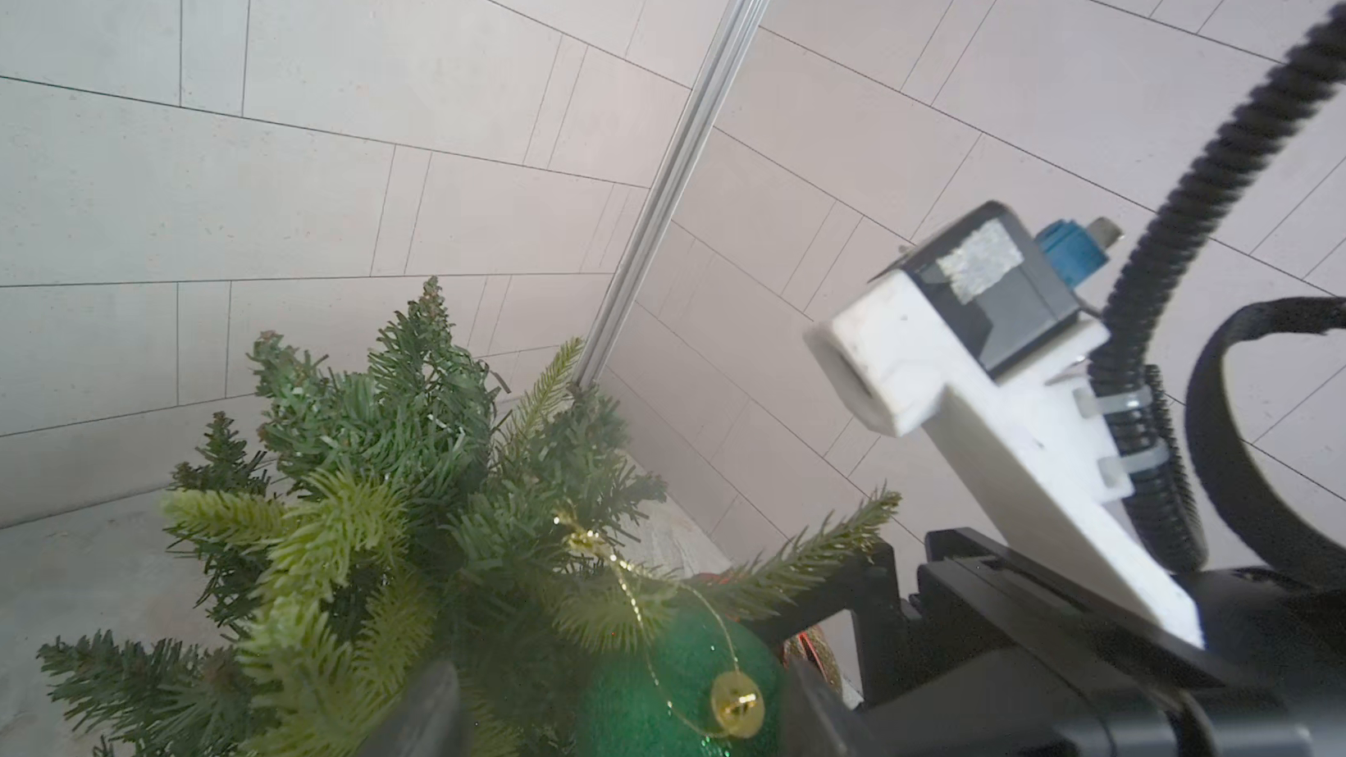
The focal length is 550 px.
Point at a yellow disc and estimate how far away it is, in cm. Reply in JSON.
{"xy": [735, 693], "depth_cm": 12.0}
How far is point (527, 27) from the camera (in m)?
0.512
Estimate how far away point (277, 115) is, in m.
0.415
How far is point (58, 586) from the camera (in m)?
0.414
